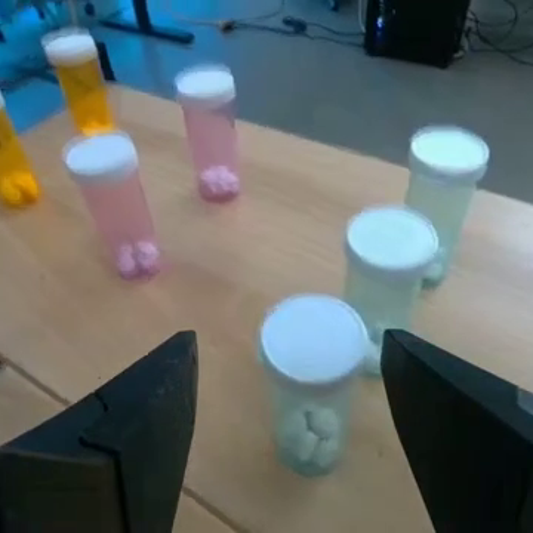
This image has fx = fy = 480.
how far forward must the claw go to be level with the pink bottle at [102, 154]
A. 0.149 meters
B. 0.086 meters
B.
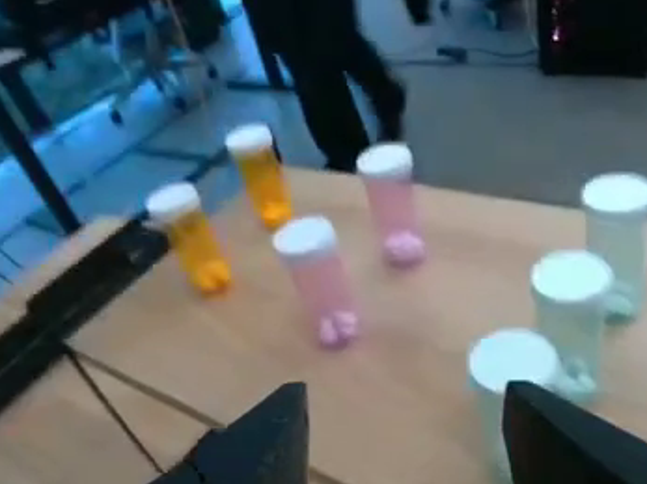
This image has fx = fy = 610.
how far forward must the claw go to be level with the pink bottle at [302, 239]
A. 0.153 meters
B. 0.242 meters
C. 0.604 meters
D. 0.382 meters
A.
